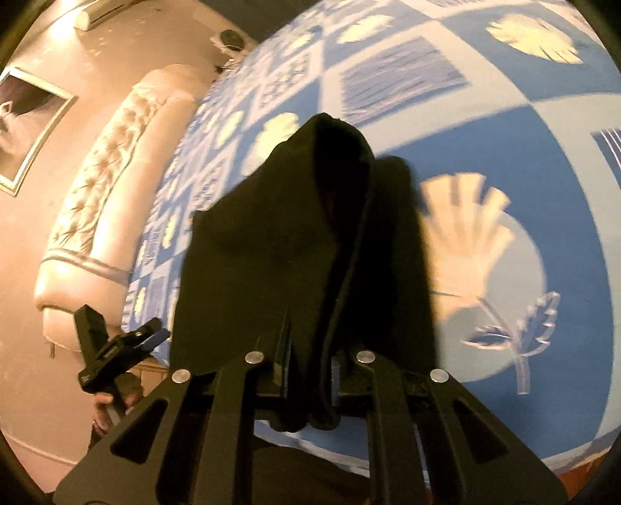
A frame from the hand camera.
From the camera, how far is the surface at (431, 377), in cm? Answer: 6.1 cm
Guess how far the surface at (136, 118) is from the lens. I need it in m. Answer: 1.039 m
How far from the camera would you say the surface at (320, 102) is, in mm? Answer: 300 mm
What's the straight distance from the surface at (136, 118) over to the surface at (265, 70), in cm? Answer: 106.6 cm
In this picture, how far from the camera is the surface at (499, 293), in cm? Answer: 10.4 cm
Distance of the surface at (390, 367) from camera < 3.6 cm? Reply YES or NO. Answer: NO
